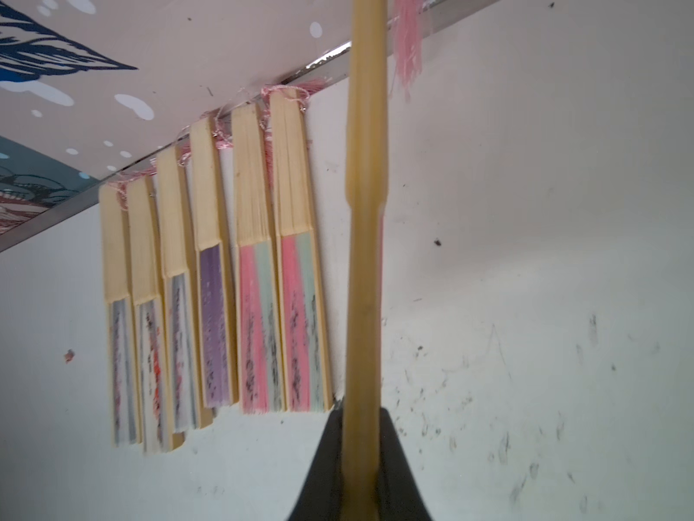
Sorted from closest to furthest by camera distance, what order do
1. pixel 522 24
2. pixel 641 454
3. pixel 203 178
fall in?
1. pixel 641 454
2. pixel 522 24
3. pixel 203 178

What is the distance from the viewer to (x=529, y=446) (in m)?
0.149

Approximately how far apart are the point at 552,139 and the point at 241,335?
224 mm

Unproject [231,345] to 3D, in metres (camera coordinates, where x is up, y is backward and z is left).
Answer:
(-0.055, -0.205, 0.079)

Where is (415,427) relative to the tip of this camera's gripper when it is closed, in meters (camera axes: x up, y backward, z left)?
(-0.040, -0.073, -0.036)

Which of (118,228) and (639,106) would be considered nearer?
(639,106)

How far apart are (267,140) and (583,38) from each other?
207 mm

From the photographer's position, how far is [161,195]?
0.248 m

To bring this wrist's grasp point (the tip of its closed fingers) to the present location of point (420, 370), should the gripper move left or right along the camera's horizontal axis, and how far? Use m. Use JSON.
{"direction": "right", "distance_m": 0.040}

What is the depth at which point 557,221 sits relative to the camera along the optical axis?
0.508 feet

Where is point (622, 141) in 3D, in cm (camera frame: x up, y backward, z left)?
(5.9, -14.8, -14.6)

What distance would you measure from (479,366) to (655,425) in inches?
3.08

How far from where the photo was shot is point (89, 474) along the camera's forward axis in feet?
0.826

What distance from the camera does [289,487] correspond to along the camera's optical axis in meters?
0.191

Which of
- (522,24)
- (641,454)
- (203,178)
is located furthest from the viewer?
(203,178)

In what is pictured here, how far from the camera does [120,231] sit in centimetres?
26.0

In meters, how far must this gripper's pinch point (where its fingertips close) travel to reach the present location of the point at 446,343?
0.090

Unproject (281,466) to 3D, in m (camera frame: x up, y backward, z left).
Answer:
(-0.126, -0.195, 0.043)

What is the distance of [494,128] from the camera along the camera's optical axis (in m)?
0.171

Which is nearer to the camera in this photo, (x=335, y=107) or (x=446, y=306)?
(x=446, y=306)

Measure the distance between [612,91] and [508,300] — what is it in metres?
0.120

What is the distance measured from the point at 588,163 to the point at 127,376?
34.1 centimetres

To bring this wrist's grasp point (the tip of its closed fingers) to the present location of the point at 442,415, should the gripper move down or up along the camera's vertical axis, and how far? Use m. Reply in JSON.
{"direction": "down", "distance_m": 0.032}

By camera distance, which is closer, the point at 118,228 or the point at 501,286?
the point at 501,286

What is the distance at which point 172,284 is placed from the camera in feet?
0.765

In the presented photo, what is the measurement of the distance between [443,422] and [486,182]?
0.431 feet

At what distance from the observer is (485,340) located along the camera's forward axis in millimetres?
161
